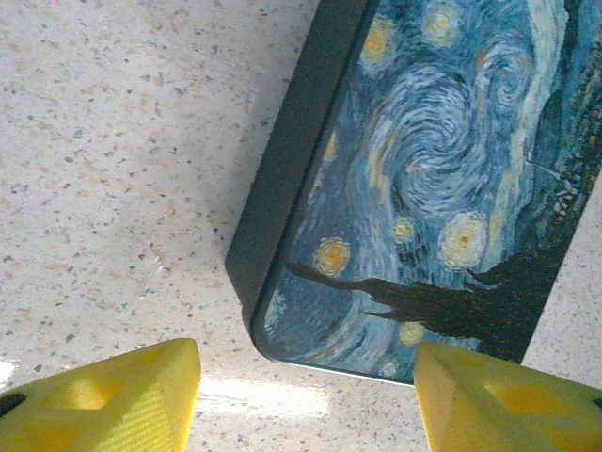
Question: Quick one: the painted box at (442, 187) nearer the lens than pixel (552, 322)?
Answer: yes

